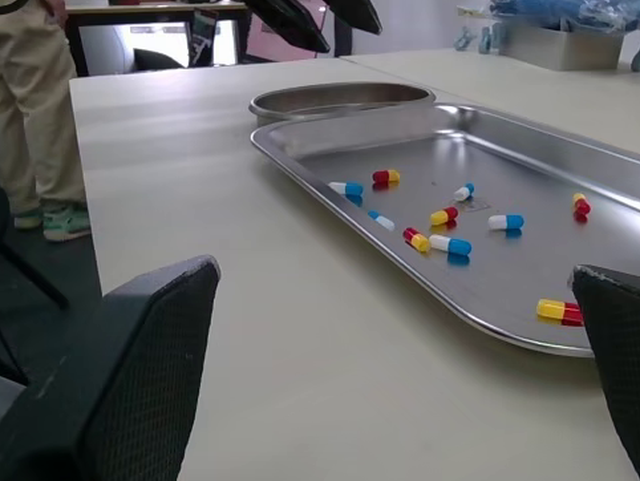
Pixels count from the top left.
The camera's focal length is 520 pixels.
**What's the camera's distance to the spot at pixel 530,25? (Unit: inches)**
31 in.

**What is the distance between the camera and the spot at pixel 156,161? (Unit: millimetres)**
417 mm.

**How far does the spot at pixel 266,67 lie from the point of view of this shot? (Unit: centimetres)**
77 cm.

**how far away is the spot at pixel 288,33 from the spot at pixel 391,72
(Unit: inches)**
12 in.

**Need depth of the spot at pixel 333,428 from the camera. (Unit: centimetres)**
17 cm.

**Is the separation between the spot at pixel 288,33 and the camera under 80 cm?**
Yes.

